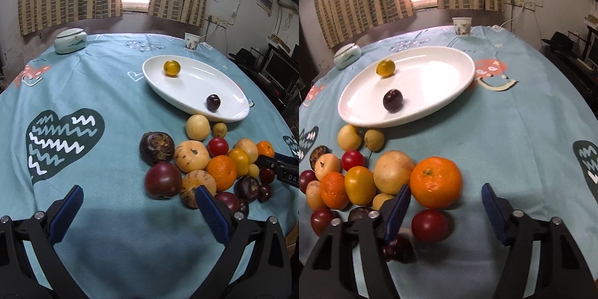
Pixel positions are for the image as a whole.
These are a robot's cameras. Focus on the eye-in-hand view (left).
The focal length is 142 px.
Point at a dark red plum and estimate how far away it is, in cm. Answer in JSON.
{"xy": [162, 180], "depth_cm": 13.1}
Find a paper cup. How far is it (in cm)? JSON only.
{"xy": [190, 41], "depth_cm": 45.0}
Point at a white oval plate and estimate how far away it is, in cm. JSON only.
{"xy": [150, 69], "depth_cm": 28.0}
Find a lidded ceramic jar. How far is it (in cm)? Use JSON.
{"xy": [71, 41], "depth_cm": 35.9}
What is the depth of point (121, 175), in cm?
16.3
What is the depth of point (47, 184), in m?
0.14
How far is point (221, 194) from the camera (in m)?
0.13
